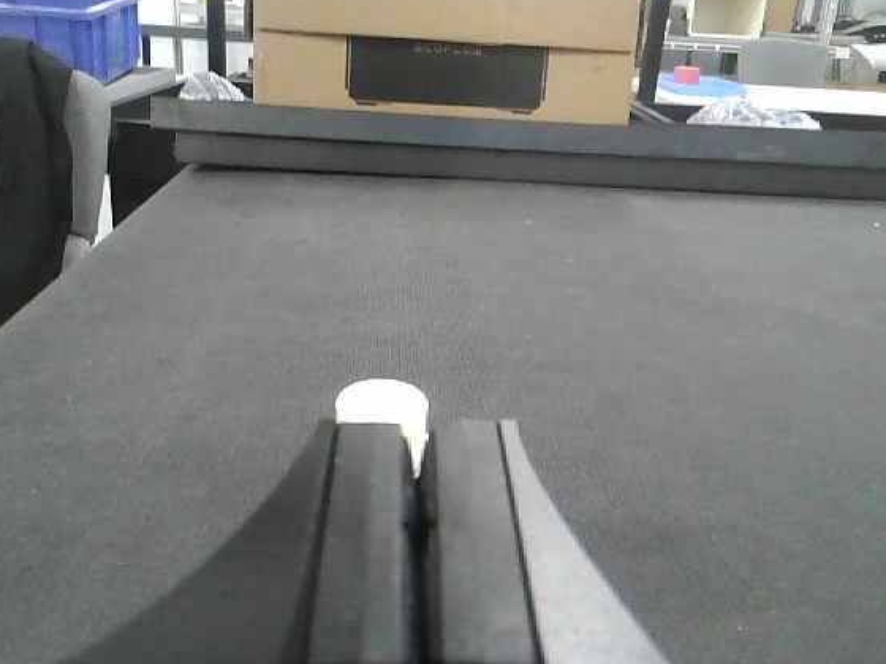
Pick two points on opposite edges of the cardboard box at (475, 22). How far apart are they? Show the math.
Real size ≈ 47.4 cm
Endpoints: (249, 8), (636, 32)
Apparent size = sqrt((636 - 249)^2 + (32 - 8)^2) = 388 px
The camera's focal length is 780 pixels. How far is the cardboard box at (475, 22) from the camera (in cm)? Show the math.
Depth = focal length * real size / apparent size = 780 * 47.4 / 388 = 95.3 cm
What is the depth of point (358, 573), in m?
0.079
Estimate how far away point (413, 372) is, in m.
0.491
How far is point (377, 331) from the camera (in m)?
0.549
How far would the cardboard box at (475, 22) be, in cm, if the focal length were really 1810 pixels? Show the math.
Depth = focal length * real size / apparent size = 1810 * 47.4 / 388 = 221.1 cm
